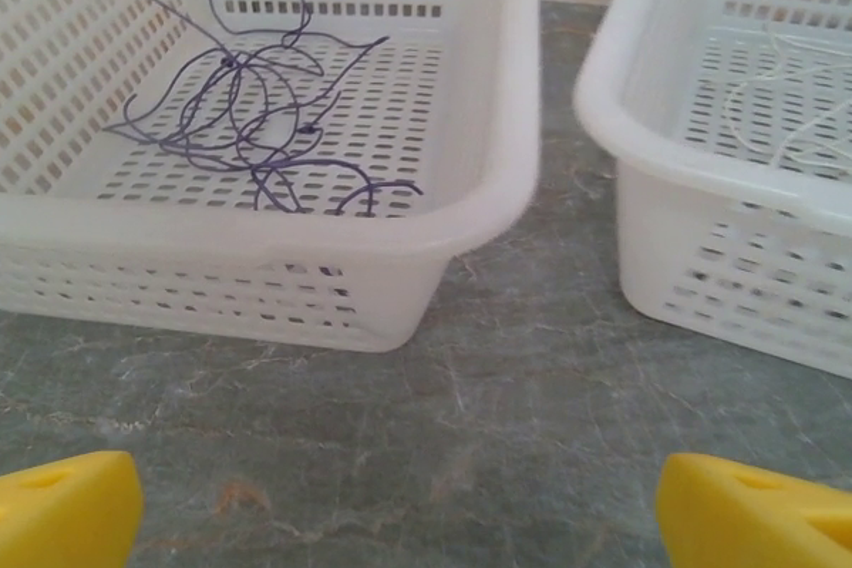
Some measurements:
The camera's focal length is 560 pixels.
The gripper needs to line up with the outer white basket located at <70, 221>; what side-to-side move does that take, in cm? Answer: Left by 8.8 cm
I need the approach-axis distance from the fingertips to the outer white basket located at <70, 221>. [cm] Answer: Approximately 6.9 cm
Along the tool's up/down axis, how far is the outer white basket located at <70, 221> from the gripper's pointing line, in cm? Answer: Up by 2.0 cm
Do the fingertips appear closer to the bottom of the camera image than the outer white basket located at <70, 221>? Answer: Yes
